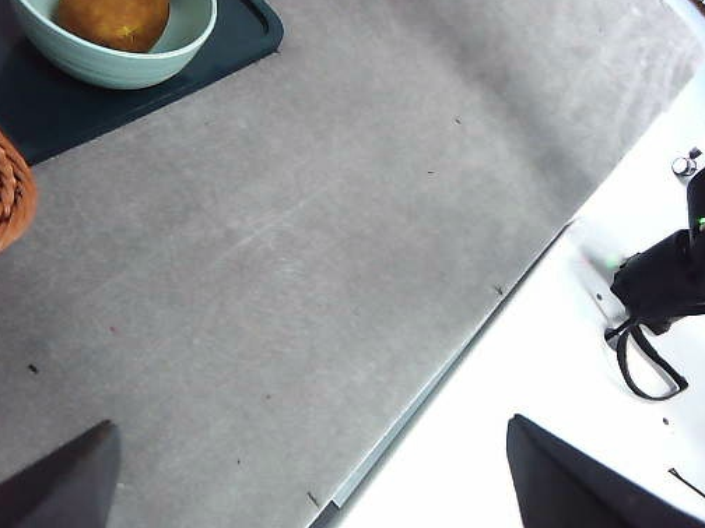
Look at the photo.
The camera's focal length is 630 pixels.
Looking at this frame, should the TCP go left to align with the bowl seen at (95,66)? Write 1 for yes and 0 for no.
Answer: 1
How far away along the pointing direction is the golden fruit from the gripper fingertips?
Answer: About 30.0 centimetres.
remaining fingertip advance to the bowl?
Answer: Around 28.1 centimetres to go.
in gripper-cam coordinates, is the golden fruit an up move or a down move?
Answer: It's up.
In this picture, the golden fruit is left of the gripper or right?
Answer: Left, I think.
